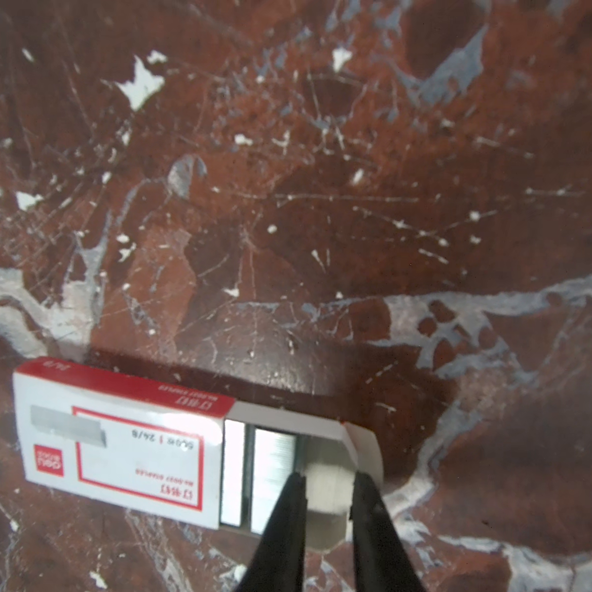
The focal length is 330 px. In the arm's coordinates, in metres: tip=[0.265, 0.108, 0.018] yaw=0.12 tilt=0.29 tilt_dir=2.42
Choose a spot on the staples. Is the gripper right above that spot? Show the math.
Staples: pixel (273, 461)
Going straight down, the gripper lands at: (322, 486)
Offset right in the image ≈ -0.014 m
Offset up in the image ≈ 0.006 m
Image right, in the arm's axes = (cos(yaw), sin(yaw)) = (cos(0.12), sin(0.12)) = (0.993, 0.120)
Image up, in the arm's axes = (-sin(yaw), cos(yaw)) = (-0.120, 0.993)
Move = offset right × image right + offset up × image up = -0.014 × (0.993, 0.120) + 0.006 × (-0.120, 0.993) = (-0.015, 0.004) m
Target = tip + move = (0.265, 0.108) + (-0.015, 0.004) = (0.250, 0.112) m
Length of the move = √((-0.015)² + 0.004²) = 0.016 m
Lined up (within 0.02 m)? 0.016 < 0.02, so yes
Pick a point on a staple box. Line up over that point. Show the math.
Staple box: pixel (120, 440)
Going straight down, the gripper lands at: (322, 486)
Offset right in the image ≈ -0.063 m
Offset up in the image ≈ 0.008 m
Image right, in the arm's axes = (cos(yaw), sin(yaw)) = (cos(0.12), sin(0.12)) = (0.993, 0.120)
Image up, in the arm's axes = (-sin(yaw), cos(yaw)) = (-0.120, 0.993)
Move = offset right × image right + offset up × image up = -0.063 × (0.993, 0.120) + 0.008 × (-0.120, 0.993) = (-0.064, 0.000) m
Target = tip + move = (0.265, 0.108) + (-0.064, 0.000) = (0.201, 0.108) m
Length of the move = √((-0.064)² + 0.000²) = 0.064 m
Lined up before moving (within 0.02 m)? 0.064 ≥ 0.02, so no
